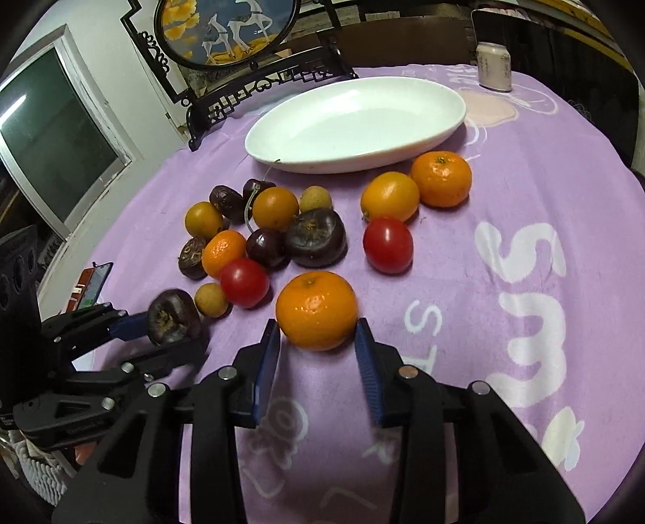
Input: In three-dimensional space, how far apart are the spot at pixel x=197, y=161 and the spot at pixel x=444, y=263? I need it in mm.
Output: 442 millimetres
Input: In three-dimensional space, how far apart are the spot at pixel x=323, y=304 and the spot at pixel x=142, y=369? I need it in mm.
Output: 108 millimetres
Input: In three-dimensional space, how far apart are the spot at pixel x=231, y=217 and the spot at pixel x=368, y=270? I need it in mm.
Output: 130 millimetres
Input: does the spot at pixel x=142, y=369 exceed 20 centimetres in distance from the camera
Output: no
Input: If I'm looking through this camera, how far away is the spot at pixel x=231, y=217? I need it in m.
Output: The depth is 0.207 metres.
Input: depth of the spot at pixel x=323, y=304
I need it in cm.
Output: 11.0 centimetres, roughly.
